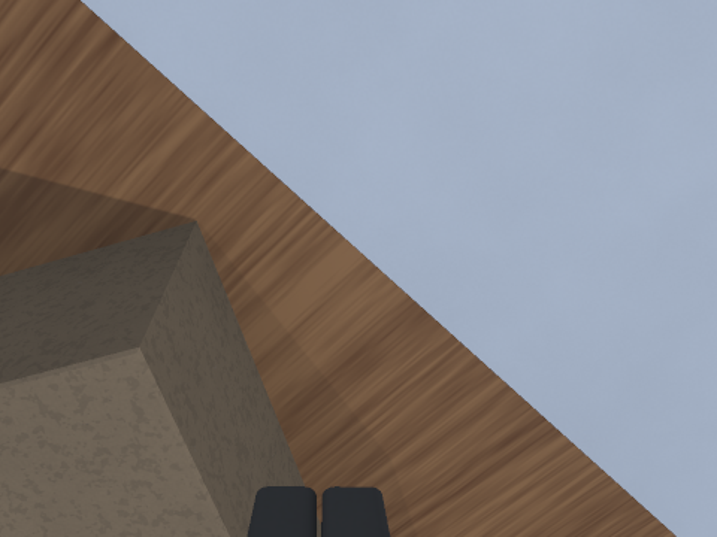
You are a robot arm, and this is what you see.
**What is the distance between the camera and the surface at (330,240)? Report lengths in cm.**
22.5 cm

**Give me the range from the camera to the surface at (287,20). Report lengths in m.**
0.199 m

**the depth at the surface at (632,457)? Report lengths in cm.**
26.0 cm

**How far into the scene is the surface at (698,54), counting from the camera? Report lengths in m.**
0.204 m

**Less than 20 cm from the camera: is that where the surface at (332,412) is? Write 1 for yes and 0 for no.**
0

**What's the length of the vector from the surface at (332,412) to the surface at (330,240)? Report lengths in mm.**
59 mm

